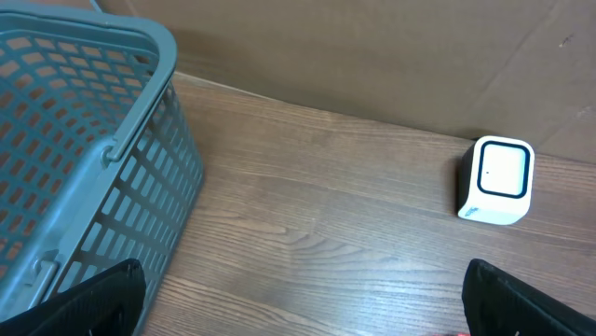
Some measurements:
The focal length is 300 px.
depth to pixel x=379, y=98 - 22.3 inches
measured depth of pixel x=337, y=306 - 18.2 inches
pixel x=325, y=141 vs pixel x=431, y=90 closest - pixel x=431, y=90
pixel x=564, y=207 range from camera - 20.5 inches
measured depth of pixel x=442, y=85 - 19.5 inches
lens-to-pixel x=92, y=137 distance - 21.7 inches
